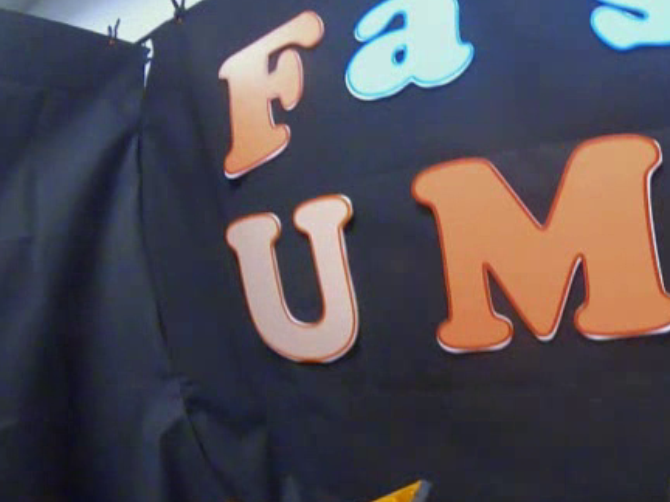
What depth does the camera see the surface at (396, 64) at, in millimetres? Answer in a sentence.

The surface at (396, 64) sits 811 mm from the camera.

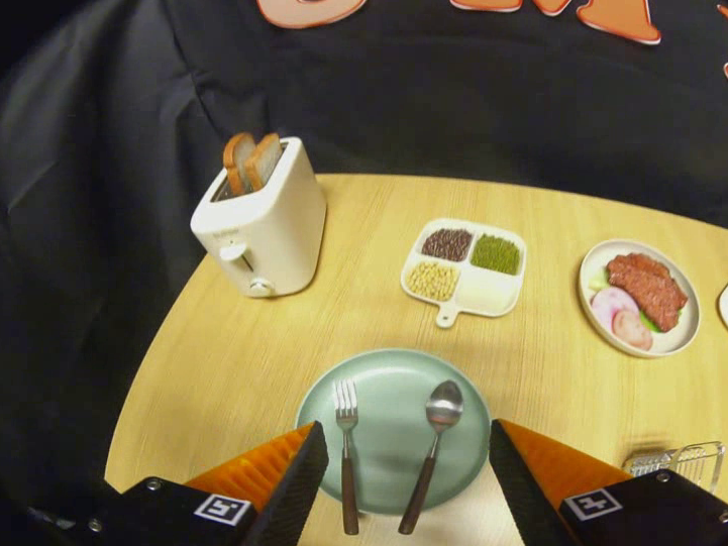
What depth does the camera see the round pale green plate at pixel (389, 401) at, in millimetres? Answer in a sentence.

The round pale green plate at pixel (389, 401) sits 339 mm from the camera.

